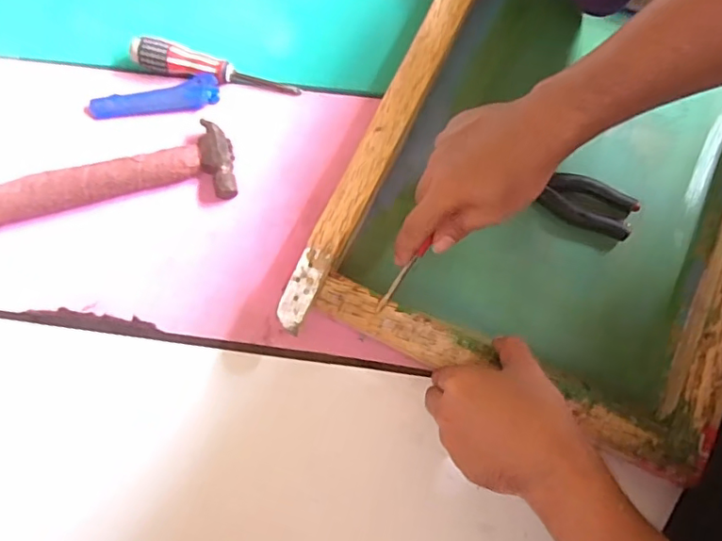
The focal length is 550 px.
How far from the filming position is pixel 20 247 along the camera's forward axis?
531 mm

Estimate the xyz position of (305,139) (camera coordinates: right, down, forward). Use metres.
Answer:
(-0.057, -0.134, 0.561)

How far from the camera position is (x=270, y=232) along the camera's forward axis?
0.54 meters

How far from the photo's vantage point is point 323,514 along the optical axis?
48.1 centimetres

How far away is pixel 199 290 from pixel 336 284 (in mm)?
140

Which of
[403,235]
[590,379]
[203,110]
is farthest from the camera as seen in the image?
[203,110]

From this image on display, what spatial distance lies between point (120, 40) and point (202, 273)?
0.28 meters

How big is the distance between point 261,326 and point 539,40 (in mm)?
413

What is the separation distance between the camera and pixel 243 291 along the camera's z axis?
52.2 cm

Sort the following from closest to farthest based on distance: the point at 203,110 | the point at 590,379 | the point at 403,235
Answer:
1. the point at 403,235
2. the point at 590,379
3. the point at 203,110

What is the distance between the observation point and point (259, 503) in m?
0.48

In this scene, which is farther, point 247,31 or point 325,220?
point 247,31

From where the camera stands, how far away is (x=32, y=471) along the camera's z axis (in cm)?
49.2

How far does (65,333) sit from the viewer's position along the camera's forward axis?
1.683 ft

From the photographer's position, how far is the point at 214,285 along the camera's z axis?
525 mm

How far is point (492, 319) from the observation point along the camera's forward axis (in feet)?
1.69

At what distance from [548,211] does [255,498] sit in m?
0.38

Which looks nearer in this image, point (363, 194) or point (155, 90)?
point (363, 194)

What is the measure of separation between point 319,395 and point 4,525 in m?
0.29

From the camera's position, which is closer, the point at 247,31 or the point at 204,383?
the point at 204,383

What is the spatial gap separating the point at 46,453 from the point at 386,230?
1.234 feet

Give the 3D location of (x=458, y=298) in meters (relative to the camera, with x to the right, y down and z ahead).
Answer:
(0.093, 0.026, 0.520)

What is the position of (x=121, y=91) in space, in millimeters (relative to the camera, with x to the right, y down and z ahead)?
(-249, -186, 568)
